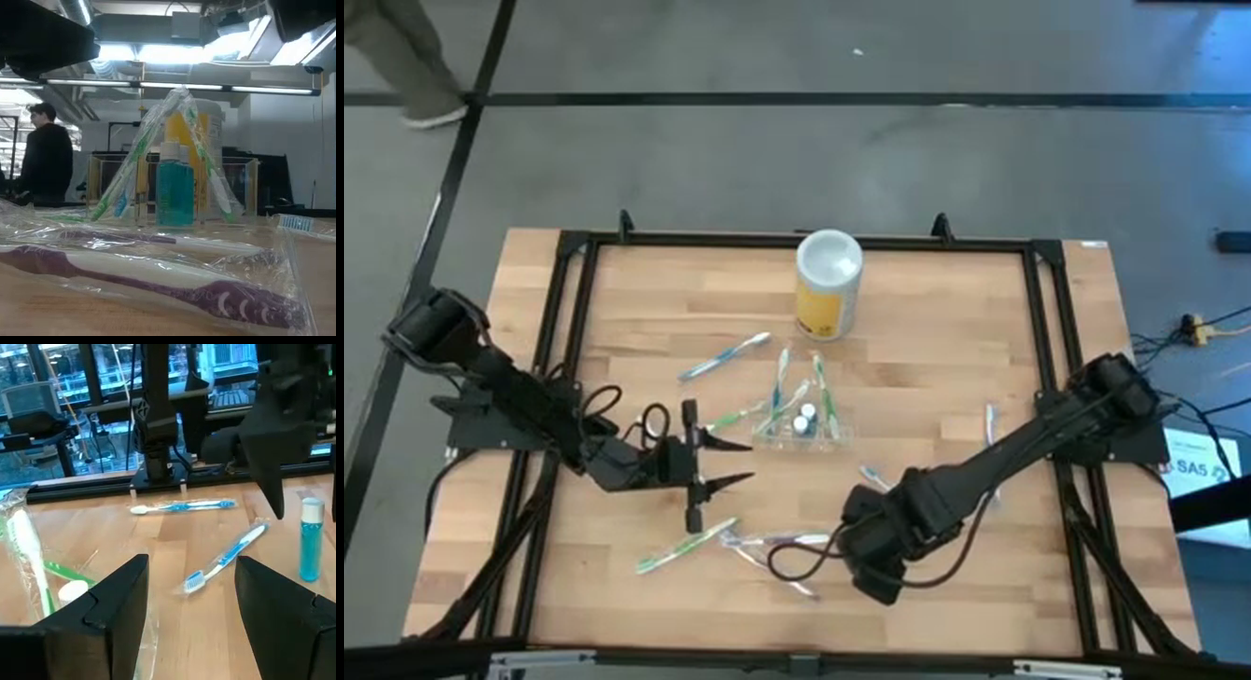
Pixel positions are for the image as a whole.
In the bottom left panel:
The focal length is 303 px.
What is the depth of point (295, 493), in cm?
53.6
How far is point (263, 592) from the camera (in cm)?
8.2
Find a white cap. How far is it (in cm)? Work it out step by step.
Location: (312, 511)
Edge pixels: (312, 497), (312, 522)
Apparent span = 522 - 497 = 25 px
True span ~ 2.6 cm
Depth = focal length * true span / apparent span = 303 * 2.6 / 25 = 31.5 cm
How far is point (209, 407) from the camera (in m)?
1.03
